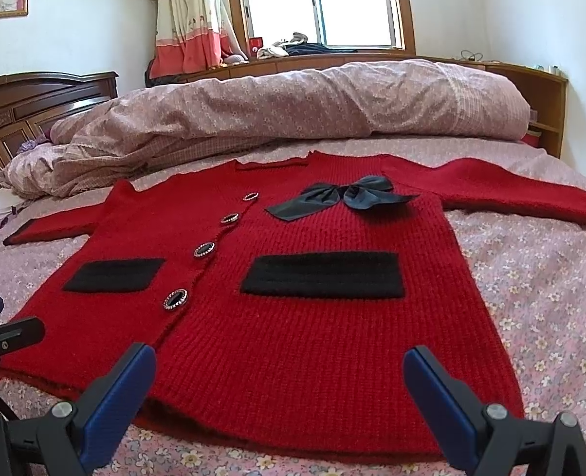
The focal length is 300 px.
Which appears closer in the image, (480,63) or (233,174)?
(233,174)

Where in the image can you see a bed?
(583,317)

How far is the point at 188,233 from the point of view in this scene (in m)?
0.313

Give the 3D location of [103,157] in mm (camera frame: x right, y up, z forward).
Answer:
(-453, 205, 600)

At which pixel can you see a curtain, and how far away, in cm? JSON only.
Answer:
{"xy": [192, 10], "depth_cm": 195.5}

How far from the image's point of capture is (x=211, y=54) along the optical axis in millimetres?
2109

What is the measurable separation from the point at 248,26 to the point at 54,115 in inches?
76.34

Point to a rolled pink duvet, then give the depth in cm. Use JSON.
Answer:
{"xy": [290, 107], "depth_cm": 58.6}

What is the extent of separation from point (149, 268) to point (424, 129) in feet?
2.060

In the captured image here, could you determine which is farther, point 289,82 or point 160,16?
point 160,16

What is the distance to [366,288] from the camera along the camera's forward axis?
8.04 inches

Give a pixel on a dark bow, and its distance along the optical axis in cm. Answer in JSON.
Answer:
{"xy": [338, 194], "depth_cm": 34.9}

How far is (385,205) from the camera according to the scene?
300 mm

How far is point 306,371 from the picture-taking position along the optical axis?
154 mm

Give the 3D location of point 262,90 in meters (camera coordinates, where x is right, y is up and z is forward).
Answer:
(-0.062, 0.314, 0.576)

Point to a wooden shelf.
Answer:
(545, 114)

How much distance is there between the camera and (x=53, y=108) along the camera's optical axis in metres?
1.218

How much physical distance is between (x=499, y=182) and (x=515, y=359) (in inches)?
11.45

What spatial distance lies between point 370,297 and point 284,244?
0.098 meters

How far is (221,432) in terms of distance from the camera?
0.125 metres

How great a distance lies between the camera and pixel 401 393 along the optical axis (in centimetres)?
13.2

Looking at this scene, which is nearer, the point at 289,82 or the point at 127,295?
the point at 127,295

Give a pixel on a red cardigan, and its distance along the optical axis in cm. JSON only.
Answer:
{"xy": [290, 326], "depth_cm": 18.5}
